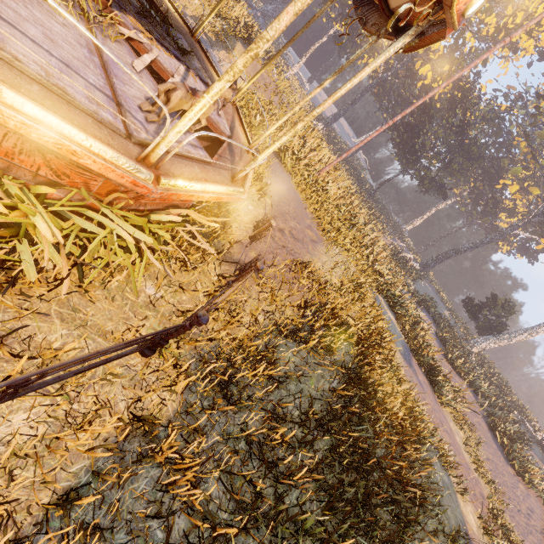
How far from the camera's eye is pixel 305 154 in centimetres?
1262

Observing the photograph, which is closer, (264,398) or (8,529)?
(8,529)

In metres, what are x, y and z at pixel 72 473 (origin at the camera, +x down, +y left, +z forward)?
(1.92, 1.90, 2.59)

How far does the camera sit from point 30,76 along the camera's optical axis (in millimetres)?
2332

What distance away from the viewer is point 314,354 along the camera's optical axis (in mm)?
5625

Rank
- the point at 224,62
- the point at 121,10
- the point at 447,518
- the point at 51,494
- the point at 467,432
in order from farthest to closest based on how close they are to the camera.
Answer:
the point at 224,62 → the point at 467,432 → the point at 447,518 → the point at 121,10 → the point at 51,494

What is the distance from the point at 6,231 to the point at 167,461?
2995 millimetres

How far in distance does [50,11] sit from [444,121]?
43.9 m

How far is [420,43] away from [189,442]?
6095 mm

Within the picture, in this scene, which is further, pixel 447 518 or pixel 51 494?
pixel 447 518

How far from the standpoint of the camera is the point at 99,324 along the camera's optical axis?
333 centimetres

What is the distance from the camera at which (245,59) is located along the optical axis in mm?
2268

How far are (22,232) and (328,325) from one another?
218 inches

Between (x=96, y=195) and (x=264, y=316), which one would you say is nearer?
(x=96, y=195)

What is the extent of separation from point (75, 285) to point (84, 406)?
4.87ft

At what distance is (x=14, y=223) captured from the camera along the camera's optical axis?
290 centimetres

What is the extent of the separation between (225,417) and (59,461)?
1978mm

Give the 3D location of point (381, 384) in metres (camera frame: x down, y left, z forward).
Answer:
(2.65, -2.57, 6.40)

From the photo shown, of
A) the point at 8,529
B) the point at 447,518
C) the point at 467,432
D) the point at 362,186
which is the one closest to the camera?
the point at 8,529

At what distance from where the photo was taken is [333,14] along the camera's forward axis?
139ft

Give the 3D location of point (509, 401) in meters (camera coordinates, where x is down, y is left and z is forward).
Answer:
(14.13, -25.89, 29.64)

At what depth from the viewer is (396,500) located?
15.8 ft

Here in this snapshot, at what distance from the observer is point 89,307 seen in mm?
3498
